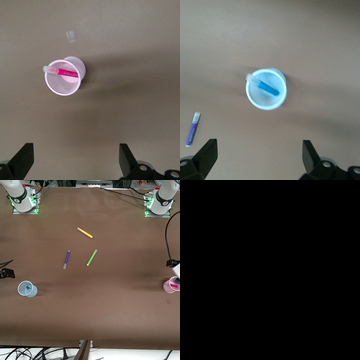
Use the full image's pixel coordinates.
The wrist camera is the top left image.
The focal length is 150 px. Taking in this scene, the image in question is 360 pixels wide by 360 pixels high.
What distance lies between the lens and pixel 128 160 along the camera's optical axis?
0.117 metres

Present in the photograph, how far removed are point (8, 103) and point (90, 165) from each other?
38.3 centimetres

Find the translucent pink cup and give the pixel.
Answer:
(63, 87)

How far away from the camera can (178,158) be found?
0.491m

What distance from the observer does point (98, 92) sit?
0.445m

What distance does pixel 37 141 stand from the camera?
55.3cm

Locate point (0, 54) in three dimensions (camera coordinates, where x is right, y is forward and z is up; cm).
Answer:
(-27.7, 44.1, 11.0)

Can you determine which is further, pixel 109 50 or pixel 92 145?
pixel 92 145

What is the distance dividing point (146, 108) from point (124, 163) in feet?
1.140

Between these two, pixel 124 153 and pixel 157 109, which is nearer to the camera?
pixel 124 153

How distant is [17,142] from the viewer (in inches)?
22.42

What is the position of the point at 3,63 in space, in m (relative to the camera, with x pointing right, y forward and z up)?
(-0.272, 0.449, 0.085)

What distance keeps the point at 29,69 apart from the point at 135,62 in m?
0.317

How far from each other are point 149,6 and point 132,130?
1.171 feet

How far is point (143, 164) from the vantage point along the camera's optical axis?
108 millimetres

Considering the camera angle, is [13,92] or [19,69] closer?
[19,69]

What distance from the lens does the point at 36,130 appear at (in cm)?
53.4

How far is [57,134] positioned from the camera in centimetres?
52.8
